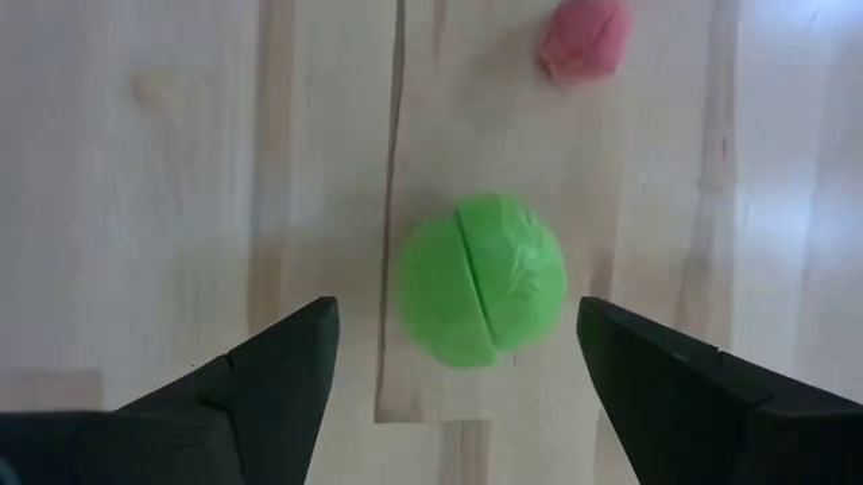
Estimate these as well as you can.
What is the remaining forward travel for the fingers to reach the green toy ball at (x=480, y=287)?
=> 1.0 cm
